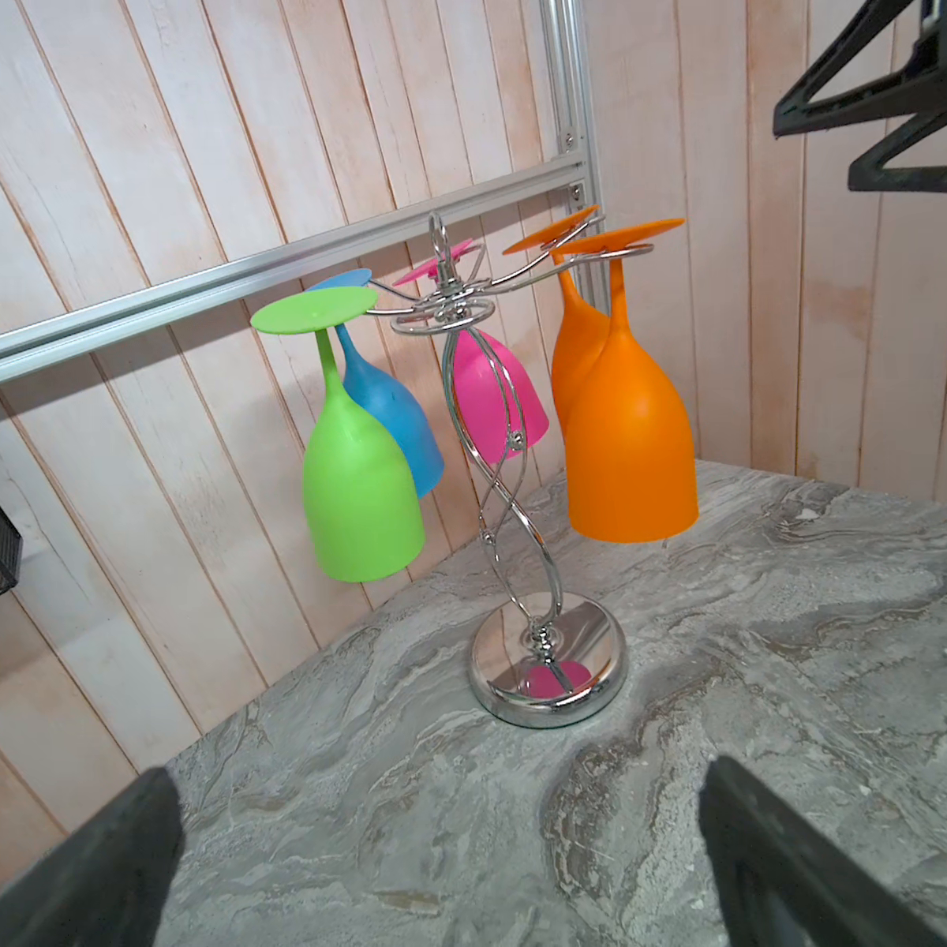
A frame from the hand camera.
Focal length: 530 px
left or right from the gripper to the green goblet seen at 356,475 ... left
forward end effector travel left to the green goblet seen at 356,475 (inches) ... 10.0
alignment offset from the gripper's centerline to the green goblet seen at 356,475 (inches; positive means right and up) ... [-2.0, -2.4]
